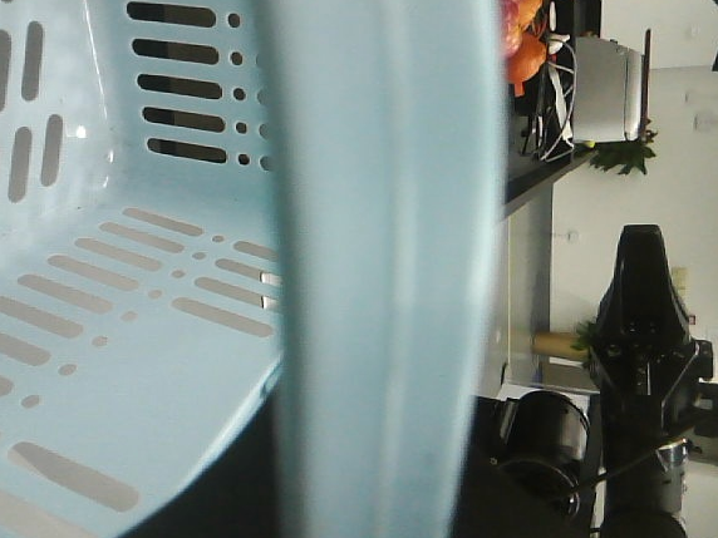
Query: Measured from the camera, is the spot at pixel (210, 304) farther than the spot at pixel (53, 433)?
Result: Yes.
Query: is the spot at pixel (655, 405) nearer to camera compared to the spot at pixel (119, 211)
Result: No.
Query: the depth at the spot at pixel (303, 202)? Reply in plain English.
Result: Roughly 2.2 inches.
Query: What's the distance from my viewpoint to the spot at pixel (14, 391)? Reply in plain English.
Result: About 8.4 inches.
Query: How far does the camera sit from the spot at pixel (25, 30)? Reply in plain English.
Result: The depth is 9.6 inches.
